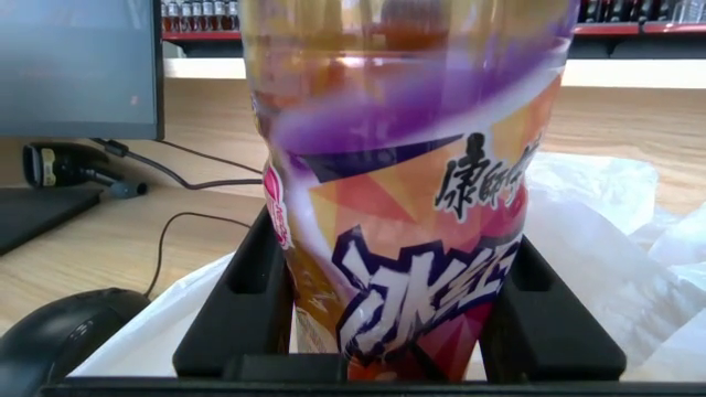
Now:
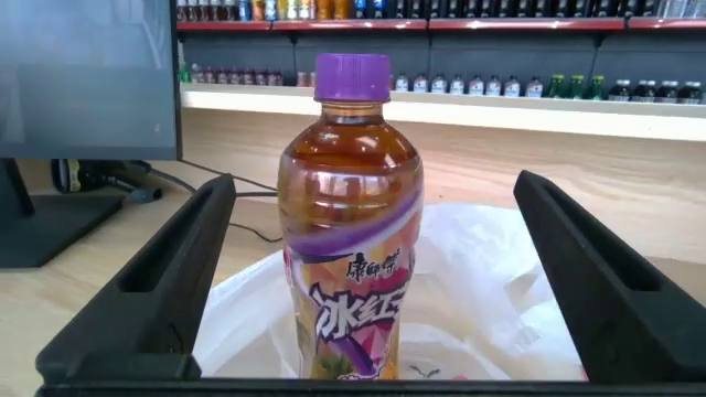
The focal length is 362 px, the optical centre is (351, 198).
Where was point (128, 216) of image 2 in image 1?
[104, 211]
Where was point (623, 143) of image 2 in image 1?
[697, 117]
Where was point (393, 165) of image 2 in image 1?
out of view
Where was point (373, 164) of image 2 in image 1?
out of view
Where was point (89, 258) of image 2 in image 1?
[48, 256]
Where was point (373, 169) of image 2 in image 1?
out of view
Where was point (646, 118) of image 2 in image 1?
out of view
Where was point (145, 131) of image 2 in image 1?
[118, 104]
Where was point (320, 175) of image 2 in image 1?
out of view
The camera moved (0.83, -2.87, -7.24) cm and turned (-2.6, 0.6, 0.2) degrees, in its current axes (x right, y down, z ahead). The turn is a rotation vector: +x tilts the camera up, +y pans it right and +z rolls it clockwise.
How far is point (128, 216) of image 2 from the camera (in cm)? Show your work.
In image 1: (104, 211)
Lens distortion: small
With the camera's turn undone = (104, 211) rotated by (2.6, -0.6, -0.2) degrees = (99, 195)
Disparity in x = 99 - 128 = -29 px
Pixels from centre = 99 - 351 = -252 px
Depth = (focal length * move right - pixels from centre * move ahead) / disparity = (362 * 0.83 - (-252) * (-7.24)) / (-29) = (300.46 - 1824.48) / (-29) = -1524.02 / (-29) = 52.6 cm
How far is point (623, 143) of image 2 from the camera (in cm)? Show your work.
In image 1: (697, 117)
Lens distortion: small
With the camera's turn undone = (697, 117) rotated by (2.6, -0.6, -0.2) degrees = (693, 99)
Disparity in x = 693 - 623 = 70 px
Pixels from centre = 693 - 351 = 342 px
Depth = (focal length * move right - pixels from centre * move ahead) / disparity = (362 * 0.83 - 342 * (-7.24)) / 70 = (300.46 - (-2476.08)) / 70 = 2776.54 / 70 = 39.7 cm
